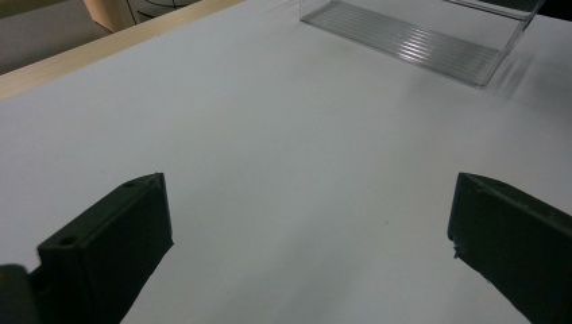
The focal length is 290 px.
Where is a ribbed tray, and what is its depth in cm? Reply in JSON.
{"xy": [455, 57], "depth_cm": 35.1}
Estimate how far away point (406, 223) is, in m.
0.206
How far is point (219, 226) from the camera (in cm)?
20.2
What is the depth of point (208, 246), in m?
0.192
